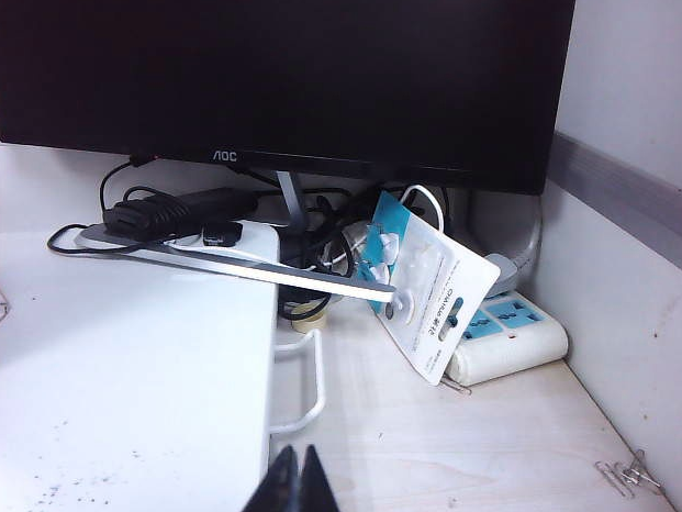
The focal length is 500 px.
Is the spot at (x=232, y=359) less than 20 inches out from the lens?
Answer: yep
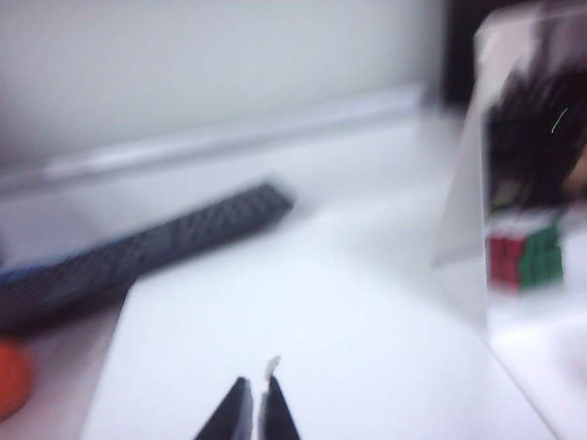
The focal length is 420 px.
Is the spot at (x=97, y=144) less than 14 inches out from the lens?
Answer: nope
